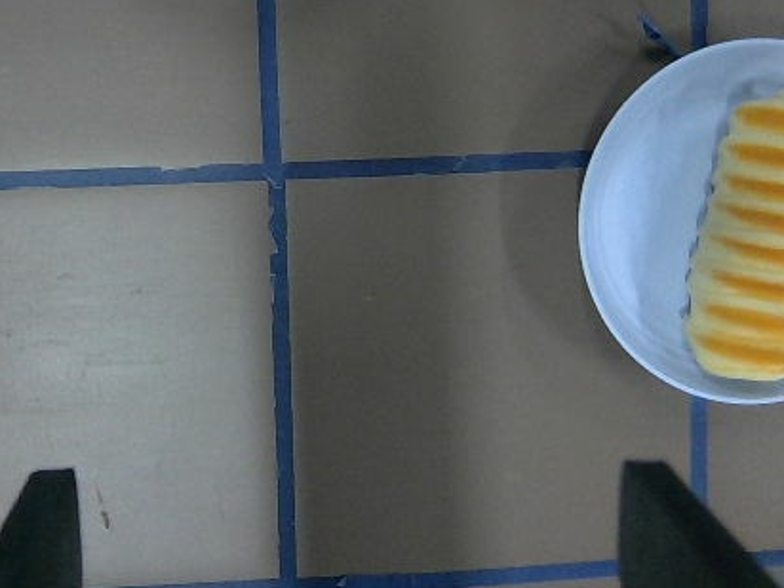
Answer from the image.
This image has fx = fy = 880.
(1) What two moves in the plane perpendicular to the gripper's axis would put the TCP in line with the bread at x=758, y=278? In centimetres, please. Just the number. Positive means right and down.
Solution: [23.6, 3.4]
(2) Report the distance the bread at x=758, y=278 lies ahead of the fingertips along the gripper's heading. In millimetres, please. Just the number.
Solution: 298
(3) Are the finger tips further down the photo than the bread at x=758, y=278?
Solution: yes
